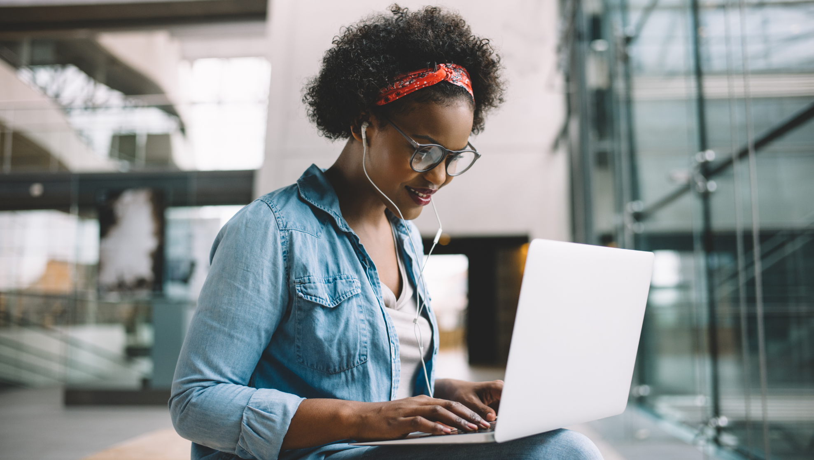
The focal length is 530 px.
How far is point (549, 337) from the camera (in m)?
0.700
